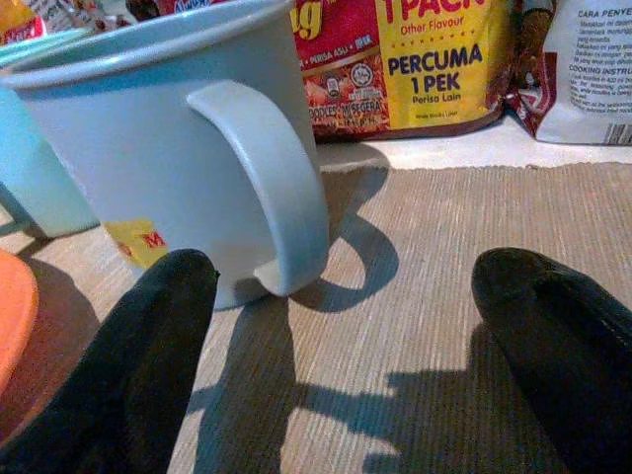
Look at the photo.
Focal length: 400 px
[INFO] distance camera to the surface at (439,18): 0.165 m
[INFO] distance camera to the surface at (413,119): 0.200 m
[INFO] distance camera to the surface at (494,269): 0.090 m
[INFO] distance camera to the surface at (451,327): 0.107 m
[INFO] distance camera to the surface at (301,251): 0.093 m
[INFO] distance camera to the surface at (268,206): 0.085 m
